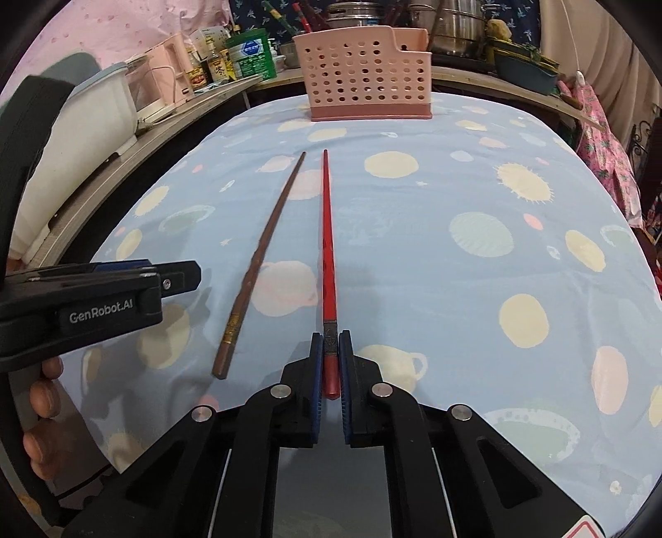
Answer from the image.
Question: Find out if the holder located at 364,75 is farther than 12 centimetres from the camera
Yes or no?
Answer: Yes

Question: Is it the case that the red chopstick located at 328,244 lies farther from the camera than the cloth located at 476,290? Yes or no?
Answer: Yes

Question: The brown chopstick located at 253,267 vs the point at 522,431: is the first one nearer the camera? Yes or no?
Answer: No

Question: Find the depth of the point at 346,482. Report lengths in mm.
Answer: 87 millimetres

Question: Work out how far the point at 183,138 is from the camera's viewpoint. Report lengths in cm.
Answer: 40.3 centimetres

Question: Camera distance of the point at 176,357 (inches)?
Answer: 5.4 inches

